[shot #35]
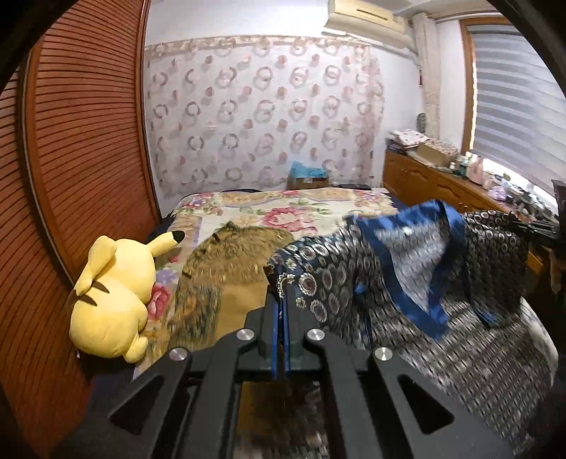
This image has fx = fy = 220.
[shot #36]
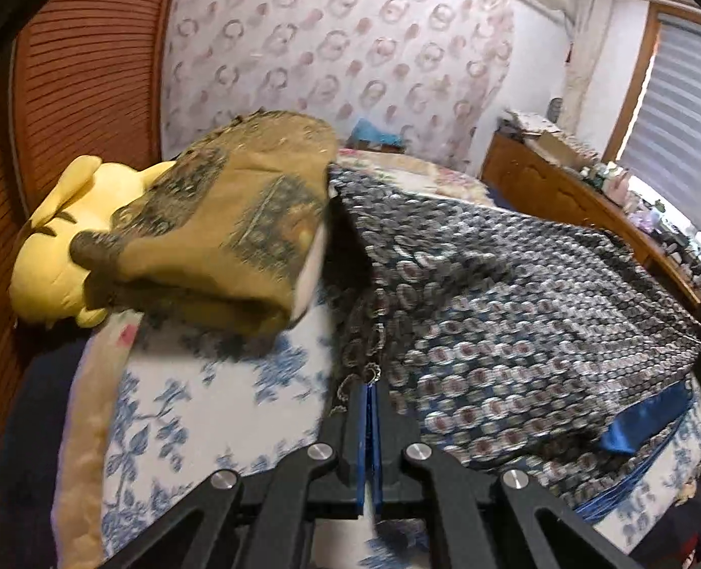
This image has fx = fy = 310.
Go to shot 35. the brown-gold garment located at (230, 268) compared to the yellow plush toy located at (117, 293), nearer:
The brown-gold garment
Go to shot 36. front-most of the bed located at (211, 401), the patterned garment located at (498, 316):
The bed
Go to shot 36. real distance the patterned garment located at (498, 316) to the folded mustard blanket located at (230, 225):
8.4 in
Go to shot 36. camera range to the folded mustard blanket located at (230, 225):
7.1 in
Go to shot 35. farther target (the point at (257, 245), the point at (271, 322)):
The point at (257, 245)
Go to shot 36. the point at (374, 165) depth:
50.3 in
